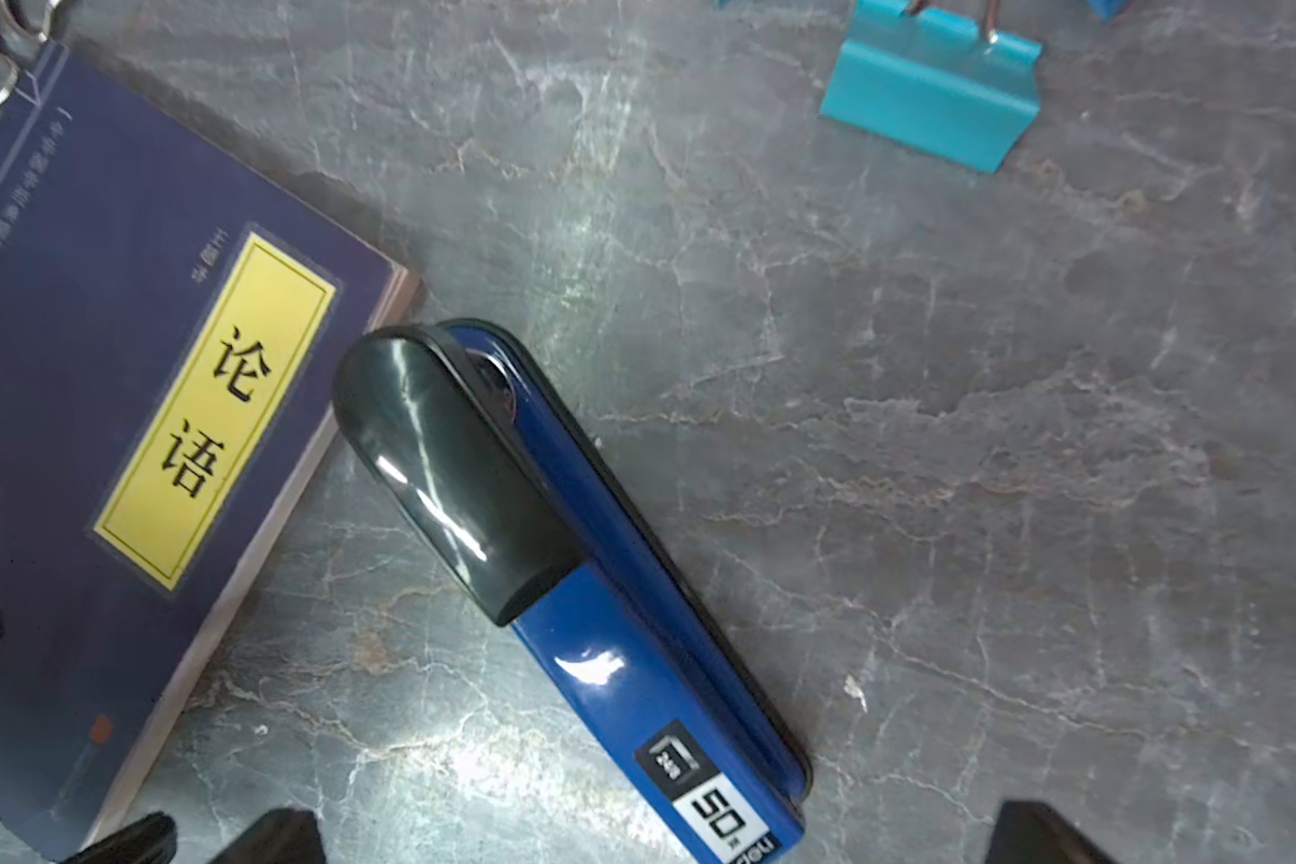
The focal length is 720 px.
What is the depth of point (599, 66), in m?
0.21
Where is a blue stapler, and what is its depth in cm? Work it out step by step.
Pixel: (575, 589)
Opposite edges: (385, 328), (788, 852)
Apparent size = √((788 − 385)² + (852 − 328)²) = 661 px
Actual size ≈ 14.2 cm
Depth = focal length × actual size / apparent size = 720 × 14.2 / 661 = 15.5 cm
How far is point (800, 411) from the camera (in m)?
0.20
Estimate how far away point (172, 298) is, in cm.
21.0
